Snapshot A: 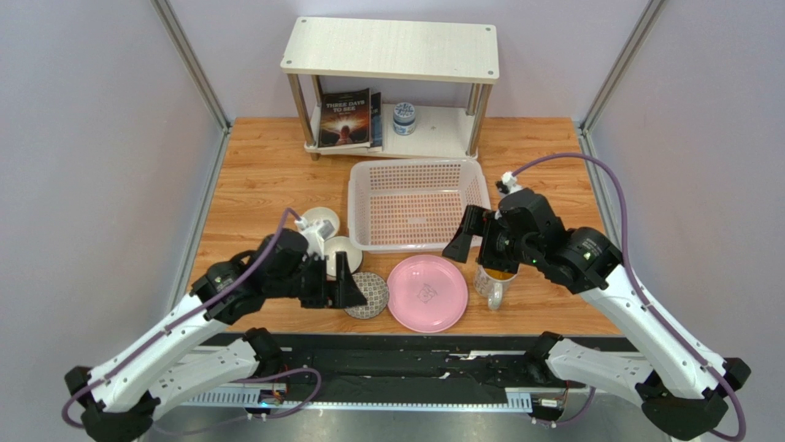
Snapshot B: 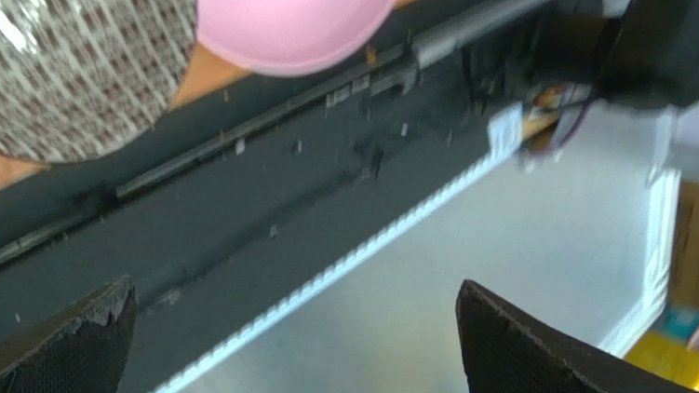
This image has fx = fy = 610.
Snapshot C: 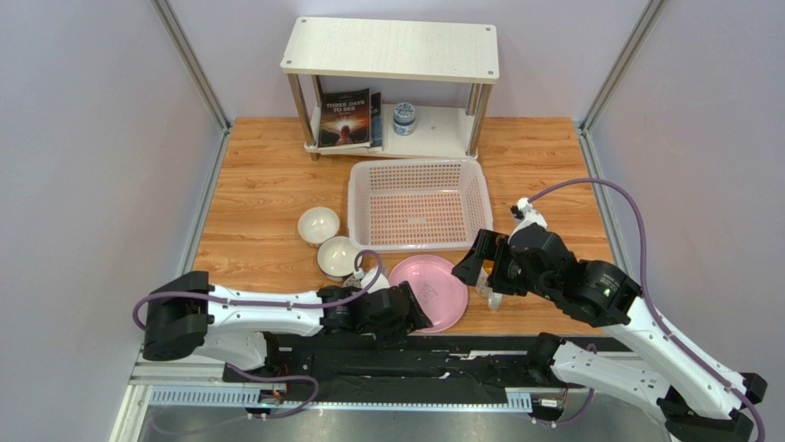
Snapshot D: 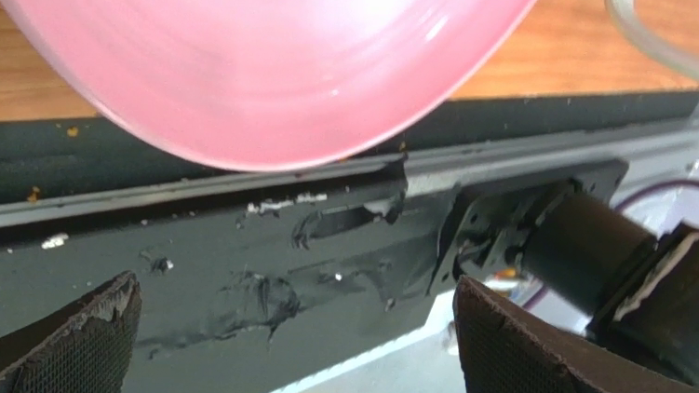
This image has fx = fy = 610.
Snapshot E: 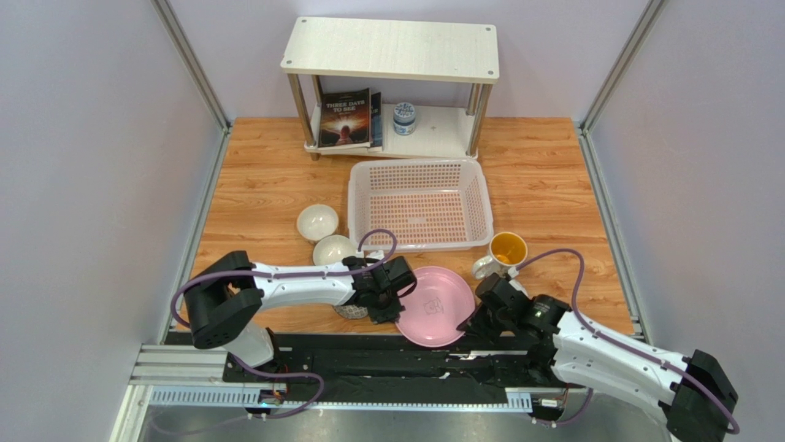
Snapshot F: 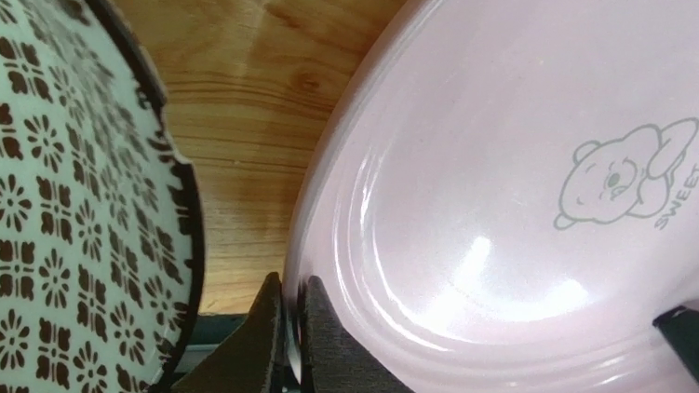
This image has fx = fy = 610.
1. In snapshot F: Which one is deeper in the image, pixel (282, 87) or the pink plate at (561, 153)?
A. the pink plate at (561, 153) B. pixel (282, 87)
A.
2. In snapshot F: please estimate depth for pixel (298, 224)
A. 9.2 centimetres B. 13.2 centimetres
B.
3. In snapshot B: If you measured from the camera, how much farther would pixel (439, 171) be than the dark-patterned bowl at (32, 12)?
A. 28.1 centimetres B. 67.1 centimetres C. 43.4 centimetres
A.
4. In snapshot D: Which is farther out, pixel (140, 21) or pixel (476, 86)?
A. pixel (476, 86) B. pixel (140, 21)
A.
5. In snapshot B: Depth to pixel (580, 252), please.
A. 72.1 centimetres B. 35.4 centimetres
A.
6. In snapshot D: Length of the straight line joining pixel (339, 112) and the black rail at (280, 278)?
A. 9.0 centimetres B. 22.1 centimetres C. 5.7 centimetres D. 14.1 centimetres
A.
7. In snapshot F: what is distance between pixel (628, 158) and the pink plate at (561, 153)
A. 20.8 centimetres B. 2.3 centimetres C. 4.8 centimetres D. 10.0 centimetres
B.
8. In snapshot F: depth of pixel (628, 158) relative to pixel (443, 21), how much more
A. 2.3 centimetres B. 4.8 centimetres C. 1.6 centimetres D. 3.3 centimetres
B.
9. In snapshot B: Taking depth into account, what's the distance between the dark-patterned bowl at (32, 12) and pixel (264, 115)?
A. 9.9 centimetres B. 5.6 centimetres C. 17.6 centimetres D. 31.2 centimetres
C.
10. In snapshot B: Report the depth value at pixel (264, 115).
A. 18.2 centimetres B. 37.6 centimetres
B.
